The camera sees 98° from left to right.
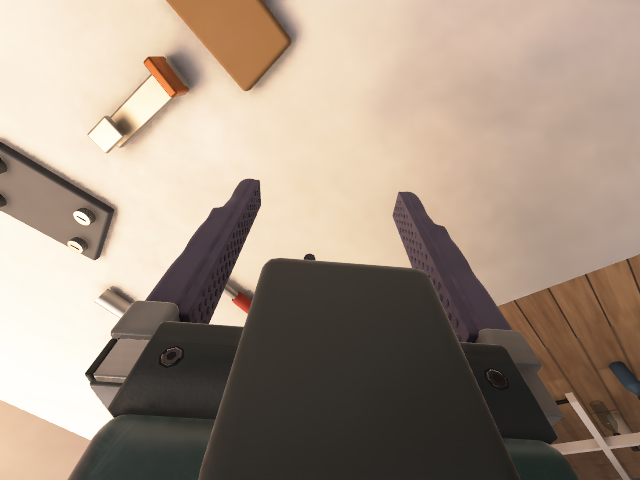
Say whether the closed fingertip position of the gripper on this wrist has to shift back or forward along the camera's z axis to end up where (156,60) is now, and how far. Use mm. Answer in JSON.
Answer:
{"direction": "forward", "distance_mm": 35}

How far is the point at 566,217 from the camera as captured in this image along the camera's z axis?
24.5 cm

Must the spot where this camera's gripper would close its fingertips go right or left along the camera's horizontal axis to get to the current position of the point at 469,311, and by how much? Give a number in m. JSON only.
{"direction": "right", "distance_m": 0.042}

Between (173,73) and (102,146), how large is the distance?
9.5cm

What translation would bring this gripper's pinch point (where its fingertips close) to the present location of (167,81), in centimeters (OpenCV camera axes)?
(-11.7, -9.1, 3.7)

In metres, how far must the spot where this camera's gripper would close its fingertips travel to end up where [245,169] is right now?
0.125

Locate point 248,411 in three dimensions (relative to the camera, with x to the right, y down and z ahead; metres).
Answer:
(-0.008, 0.018, 0.029)

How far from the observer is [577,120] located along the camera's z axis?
0.204 meters

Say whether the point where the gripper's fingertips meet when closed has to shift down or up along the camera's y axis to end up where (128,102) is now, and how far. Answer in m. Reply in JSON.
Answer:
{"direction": "up", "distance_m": 0.089}

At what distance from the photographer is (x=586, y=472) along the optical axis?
2.115 meters

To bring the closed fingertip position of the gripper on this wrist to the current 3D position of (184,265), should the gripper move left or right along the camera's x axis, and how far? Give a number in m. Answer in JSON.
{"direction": "left", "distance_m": 0.051}

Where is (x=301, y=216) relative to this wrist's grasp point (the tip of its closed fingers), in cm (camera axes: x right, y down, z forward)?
(-2.4, 0.1, 11.3)

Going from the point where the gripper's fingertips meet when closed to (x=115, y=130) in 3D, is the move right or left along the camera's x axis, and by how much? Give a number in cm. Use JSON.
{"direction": "left", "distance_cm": 17.6}

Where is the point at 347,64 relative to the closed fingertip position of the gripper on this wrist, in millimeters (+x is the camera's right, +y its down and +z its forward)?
(15, -103, 36)

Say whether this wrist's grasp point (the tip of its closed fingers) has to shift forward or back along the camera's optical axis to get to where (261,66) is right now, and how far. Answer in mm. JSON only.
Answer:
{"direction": "forward", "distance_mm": 33}

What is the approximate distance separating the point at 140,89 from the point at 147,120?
24mm

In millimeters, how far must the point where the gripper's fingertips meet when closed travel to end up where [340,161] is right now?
89

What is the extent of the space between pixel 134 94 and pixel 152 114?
0.060 ft

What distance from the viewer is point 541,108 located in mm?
202

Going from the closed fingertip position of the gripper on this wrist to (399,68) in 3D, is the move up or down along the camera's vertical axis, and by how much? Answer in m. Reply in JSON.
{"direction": "up", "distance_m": 0.099}
